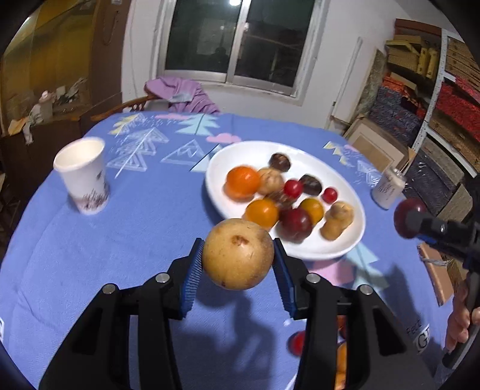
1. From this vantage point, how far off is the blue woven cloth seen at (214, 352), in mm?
Roughly 119 mm.
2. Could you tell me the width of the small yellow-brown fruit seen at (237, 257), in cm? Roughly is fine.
Roughly 4 cm.
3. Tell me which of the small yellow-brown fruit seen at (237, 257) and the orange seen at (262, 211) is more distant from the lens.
The orange.
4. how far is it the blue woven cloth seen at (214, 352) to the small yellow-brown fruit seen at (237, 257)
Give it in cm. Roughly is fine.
Roughly 11 cm.
